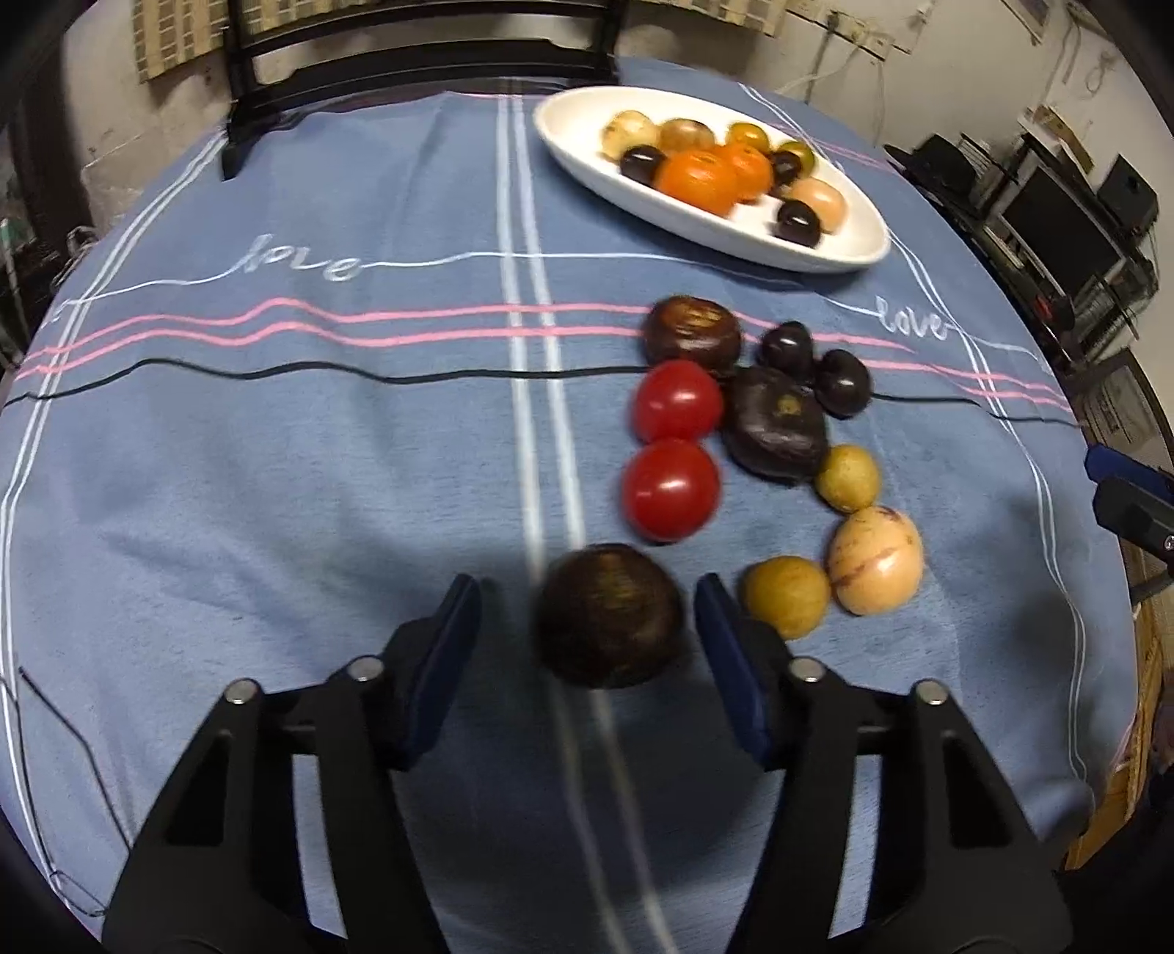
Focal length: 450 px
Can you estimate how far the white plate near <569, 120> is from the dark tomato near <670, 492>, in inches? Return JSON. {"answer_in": 11.1}
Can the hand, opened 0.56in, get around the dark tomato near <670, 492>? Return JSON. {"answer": false}
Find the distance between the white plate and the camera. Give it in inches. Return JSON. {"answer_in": 9.9}
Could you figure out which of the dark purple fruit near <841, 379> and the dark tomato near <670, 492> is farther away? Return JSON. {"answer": "dark purple fruit"}
